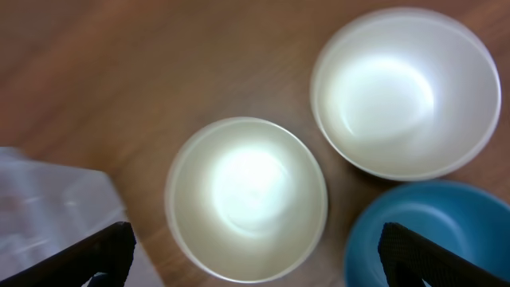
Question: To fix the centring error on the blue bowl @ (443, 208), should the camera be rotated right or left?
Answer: right

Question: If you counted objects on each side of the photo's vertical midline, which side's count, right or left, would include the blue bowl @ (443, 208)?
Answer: right

